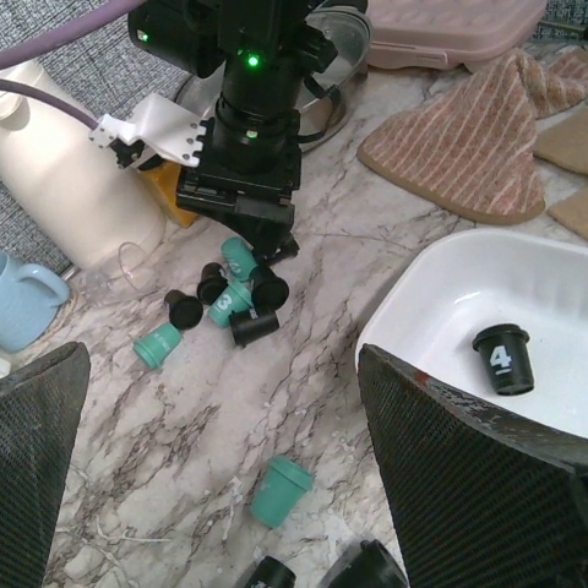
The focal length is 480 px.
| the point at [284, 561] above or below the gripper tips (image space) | below |
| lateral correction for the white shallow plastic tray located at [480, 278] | right |
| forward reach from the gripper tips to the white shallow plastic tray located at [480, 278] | 6.8 inches |
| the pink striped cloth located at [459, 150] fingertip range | 16.8 inches |
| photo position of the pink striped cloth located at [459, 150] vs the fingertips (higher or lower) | higher |
